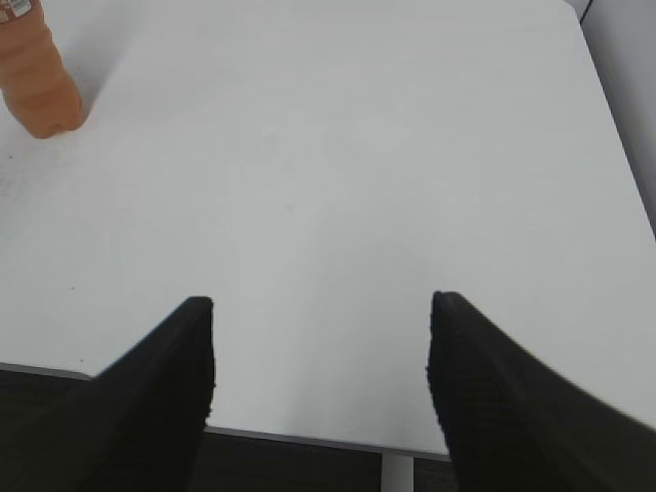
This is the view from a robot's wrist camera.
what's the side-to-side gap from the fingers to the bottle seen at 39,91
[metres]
0.237 m left, more or less.
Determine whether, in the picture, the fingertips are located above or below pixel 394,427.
In the picture, the fingertips are above pixel 394,427.
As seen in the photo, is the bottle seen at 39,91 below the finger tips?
No.
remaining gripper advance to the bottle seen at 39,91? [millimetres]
Close to 349 mm.
